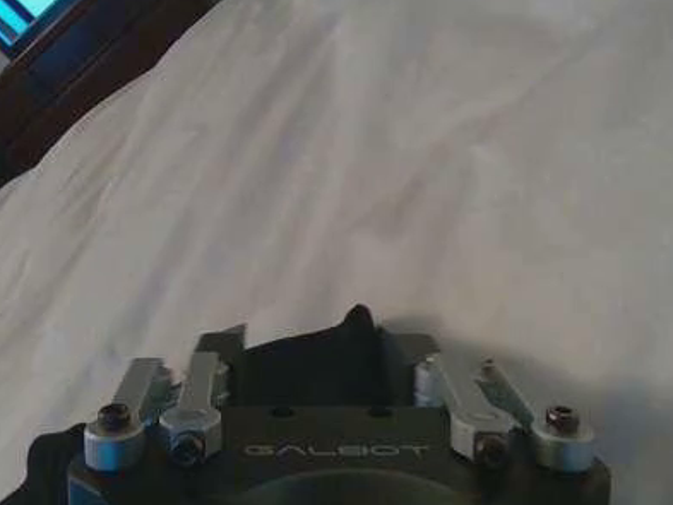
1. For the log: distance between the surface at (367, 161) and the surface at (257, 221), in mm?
I get 76 millimeters.
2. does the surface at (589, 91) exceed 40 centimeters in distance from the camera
nope
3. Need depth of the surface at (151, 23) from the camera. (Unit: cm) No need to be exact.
I'd say 260 centimeters.
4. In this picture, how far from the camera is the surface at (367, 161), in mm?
Looks like 338 millimeters.
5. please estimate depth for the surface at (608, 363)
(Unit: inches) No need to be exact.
Roughly 7 inches.
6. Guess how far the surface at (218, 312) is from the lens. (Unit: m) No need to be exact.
It's about 0.33 meters away.
